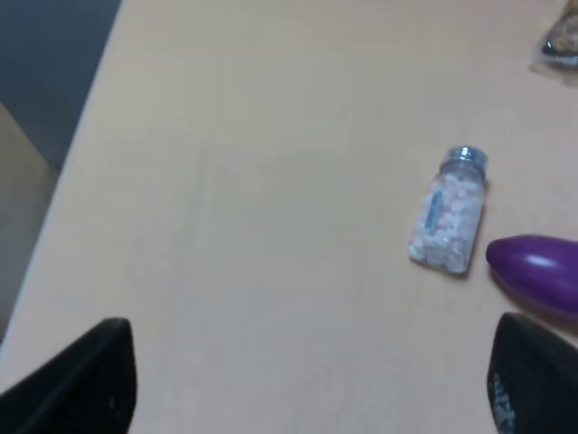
how long the pill bottle is? In millimeters, please.
Answer:
88
gripper aperture needed for the pill bottle? In millimeters, please.
Answer:
41
